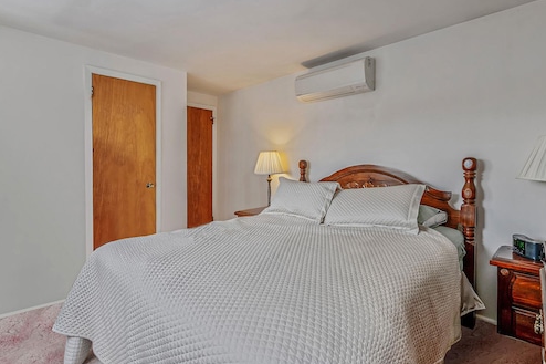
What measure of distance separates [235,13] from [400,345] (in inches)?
84.6

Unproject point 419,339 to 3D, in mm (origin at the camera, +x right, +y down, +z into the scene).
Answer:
(584, 627, 1285)

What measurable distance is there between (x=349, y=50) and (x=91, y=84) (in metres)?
2.44

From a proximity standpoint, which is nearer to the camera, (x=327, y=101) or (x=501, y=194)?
(x=501, y=194)

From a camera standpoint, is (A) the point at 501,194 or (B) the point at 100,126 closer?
(A) the point at 501,194

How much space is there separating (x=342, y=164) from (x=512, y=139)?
1366 millimetres

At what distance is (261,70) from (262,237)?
2.15 metres

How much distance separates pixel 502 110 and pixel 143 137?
316cm

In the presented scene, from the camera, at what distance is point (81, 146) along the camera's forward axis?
2.72m

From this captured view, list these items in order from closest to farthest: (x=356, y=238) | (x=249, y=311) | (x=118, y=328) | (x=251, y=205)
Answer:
1. (x=249, y=311)
2. (x=118, y=328)
3. (x=356, y=238)
4. (x=251, y=205)

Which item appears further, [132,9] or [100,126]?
[100,126]

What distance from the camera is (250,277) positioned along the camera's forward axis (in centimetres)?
129

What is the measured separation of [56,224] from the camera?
261cm

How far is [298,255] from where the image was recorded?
1.63 m

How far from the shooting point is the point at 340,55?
3.00 m

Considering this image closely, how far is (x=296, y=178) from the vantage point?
3.60 metres

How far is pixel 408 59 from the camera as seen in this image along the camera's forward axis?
8.72 feet

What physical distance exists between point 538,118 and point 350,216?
1.38m

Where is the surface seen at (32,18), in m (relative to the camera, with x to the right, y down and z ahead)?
(-1.77, -1.20, 2.13)

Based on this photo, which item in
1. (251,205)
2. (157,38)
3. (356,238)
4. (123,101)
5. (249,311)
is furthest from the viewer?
(251,205)

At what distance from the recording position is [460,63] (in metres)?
2.41

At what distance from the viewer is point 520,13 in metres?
2.14

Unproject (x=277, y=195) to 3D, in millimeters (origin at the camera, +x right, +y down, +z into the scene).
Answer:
(41, 123, 2965)
